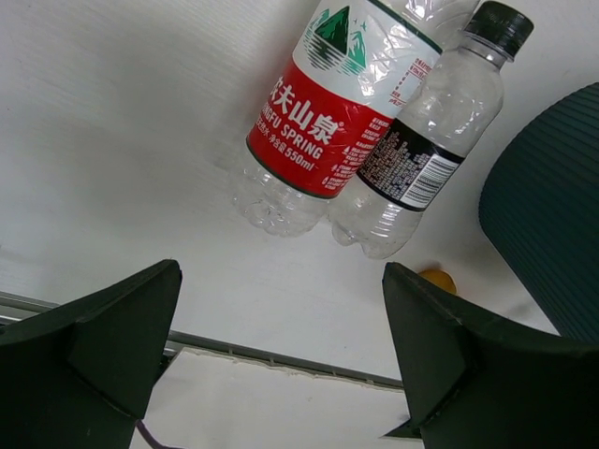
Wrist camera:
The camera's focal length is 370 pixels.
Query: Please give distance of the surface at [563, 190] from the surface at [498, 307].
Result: Around 23.4 centimeters
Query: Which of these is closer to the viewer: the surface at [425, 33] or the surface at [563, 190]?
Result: The surface at [425, 33]
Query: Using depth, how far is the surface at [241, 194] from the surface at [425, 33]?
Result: Around 11.8 centimeters
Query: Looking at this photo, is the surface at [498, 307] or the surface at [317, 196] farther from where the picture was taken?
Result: The surface at [498, 307]
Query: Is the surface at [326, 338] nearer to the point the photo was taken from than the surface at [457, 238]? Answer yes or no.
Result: No
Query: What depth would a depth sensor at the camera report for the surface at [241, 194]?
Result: Around 20.6 centimeters
